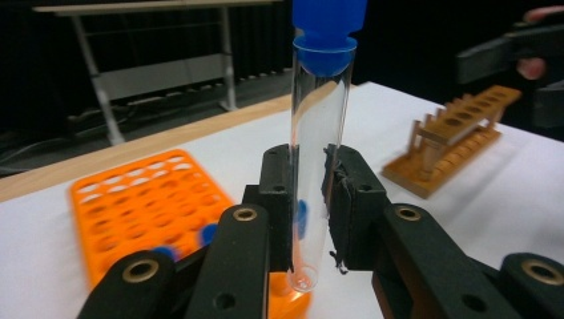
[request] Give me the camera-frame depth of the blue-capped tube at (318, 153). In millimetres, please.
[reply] 73 millimetres
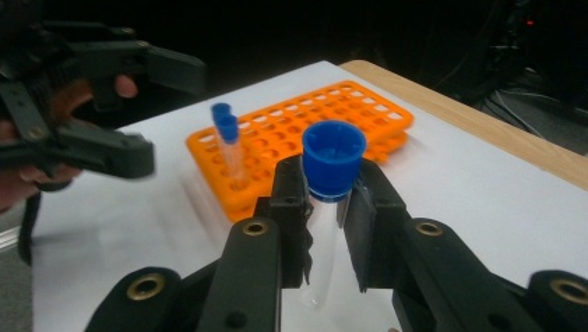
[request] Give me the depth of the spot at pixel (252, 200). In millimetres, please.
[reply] 275 millimetres
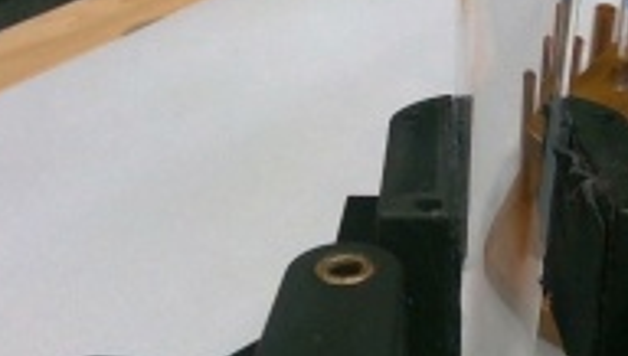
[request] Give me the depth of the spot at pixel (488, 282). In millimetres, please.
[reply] 89 millimetres
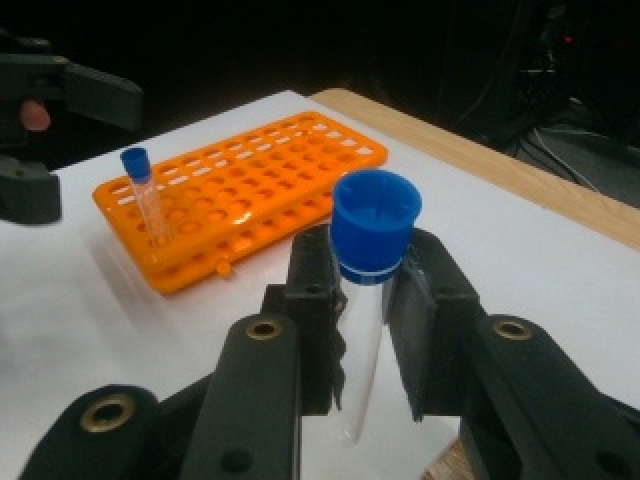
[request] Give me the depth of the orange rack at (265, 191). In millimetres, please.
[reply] 363 millimetres
